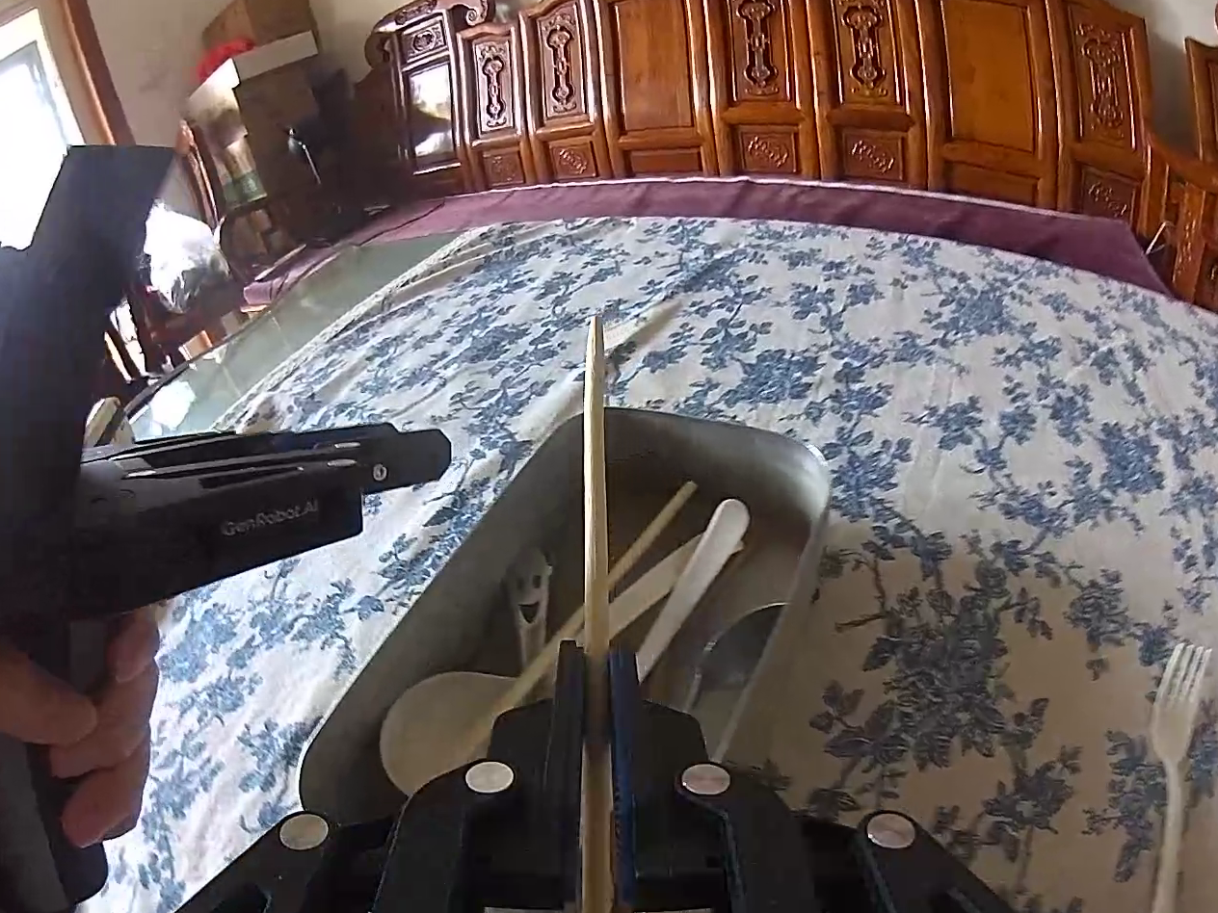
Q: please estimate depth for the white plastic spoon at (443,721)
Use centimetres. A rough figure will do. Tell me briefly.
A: It's 20 centimetres away.
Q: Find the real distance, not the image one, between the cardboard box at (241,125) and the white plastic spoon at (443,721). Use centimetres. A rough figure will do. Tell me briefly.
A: roughly 195 centimetres
